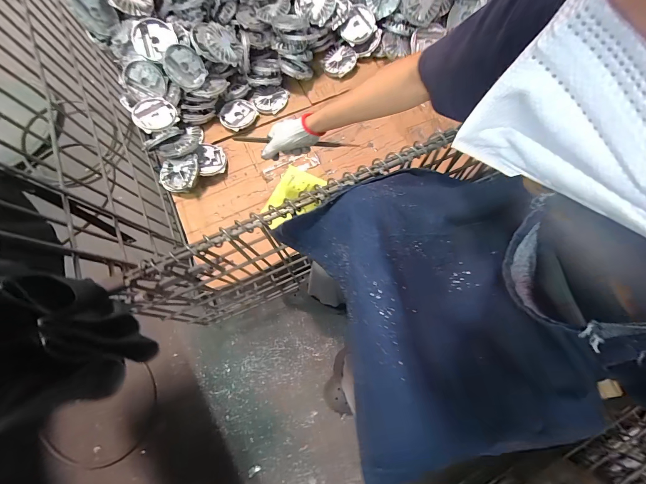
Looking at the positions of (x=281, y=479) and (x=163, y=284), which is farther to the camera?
(x=281, y=479)

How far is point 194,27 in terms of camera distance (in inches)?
30.74

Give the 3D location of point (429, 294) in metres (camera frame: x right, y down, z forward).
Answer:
(0.151, 0.074, 0.391)

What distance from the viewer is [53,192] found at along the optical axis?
411 millimetres

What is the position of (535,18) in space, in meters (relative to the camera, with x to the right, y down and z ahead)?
(0.184, -0.194, 0.239)

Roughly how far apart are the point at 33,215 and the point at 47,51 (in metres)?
0.464

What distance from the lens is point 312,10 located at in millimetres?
815

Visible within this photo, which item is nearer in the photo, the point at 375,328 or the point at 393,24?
the point at 375,328

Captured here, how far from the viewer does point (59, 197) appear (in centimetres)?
42.1

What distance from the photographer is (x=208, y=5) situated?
2.768 ft

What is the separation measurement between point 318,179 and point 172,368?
691mm

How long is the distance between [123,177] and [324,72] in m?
0.646

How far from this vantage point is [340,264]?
16.81 inches

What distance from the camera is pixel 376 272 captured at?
1.146ft

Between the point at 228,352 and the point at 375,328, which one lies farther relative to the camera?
the point at 228,352

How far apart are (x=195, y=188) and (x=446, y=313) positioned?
72.1cm

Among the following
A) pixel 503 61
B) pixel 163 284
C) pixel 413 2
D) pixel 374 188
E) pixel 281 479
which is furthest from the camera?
pixel 413 2

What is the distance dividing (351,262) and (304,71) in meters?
0.743

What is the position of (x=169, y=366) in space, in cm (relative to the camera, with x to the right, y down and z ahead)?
(-44.5, 36.0, 80.2)

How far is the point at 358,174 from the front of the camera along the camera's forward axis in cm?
42.4

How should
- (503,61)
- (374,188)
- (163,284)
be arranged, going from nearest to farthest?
(503,61)
(374,188)
(163,284)

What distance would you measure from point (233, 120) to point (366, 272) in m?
0.713

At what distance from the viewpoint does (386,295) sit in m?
0.342
